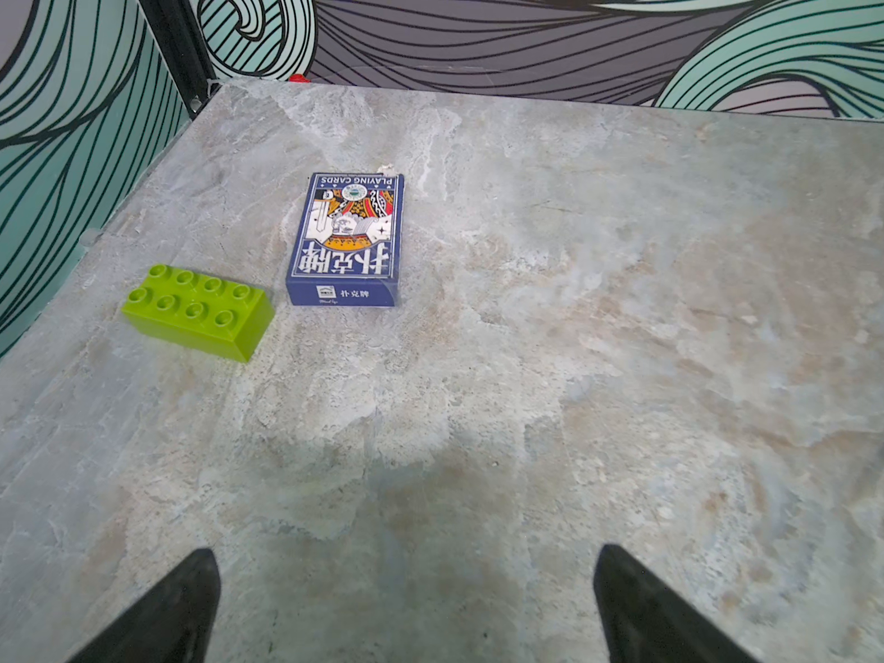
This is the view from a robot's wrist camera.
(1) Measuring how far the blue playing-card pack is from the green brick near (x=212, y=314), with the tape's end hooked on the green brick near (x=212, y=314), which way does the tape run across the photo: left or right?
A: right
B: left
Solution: A
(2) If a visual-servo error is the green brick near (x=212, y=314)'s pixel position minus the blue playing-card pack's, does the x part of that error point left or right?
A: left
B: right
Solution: A
